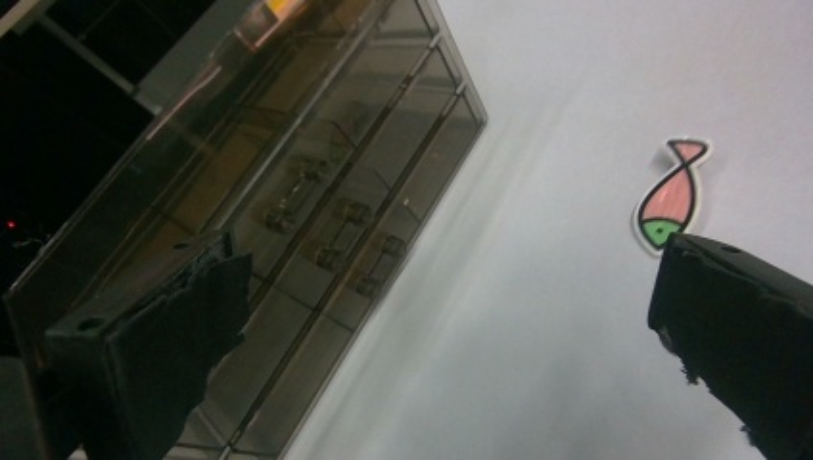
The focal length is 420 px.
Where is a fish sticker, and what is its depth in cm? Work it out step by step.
Position in the image: (668, 207)
Endpoints: (648, 248), (699, 141)
Size in pixels = √((699 - 648)² + (248 - 141)²) = 119 px
Real size ≈ 5.4 cm
Depth = focal length × real size / size in pixels = 420 × 5.4 / 119 = 19.1 cm
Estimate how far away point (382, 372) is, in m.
0.21
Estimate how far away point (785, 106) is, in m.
0.19
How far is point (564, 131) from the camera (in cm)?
23.4
